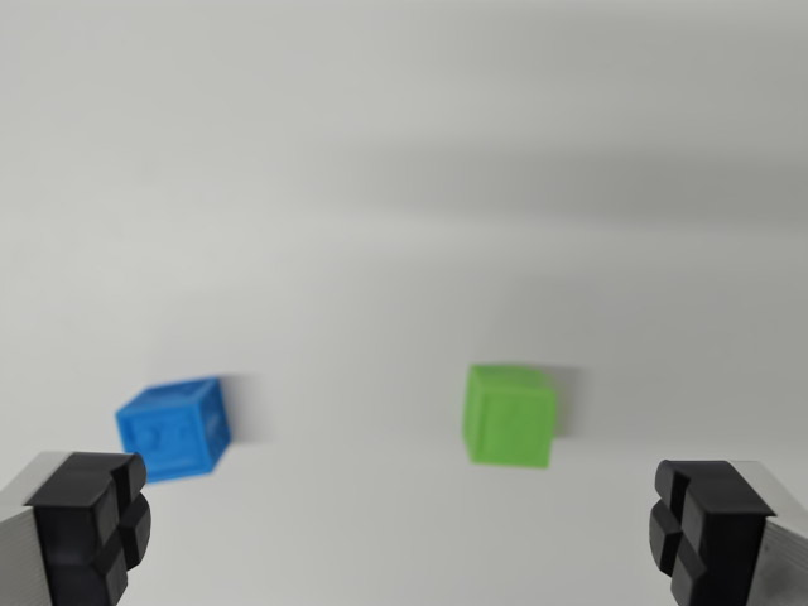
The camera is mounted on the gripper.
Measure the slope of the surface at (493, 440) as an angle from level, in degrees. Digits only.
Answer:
5
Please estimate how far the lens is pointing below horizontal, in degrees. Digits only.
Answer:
80
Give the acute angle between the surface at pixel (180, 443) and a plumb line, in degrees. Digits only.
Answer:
85
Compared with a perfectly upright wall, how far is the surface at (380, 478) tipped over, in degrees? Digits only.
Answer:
90
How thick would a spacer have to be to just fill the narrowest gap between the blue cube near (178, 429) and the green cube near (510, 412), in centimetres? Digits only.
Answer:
16.5
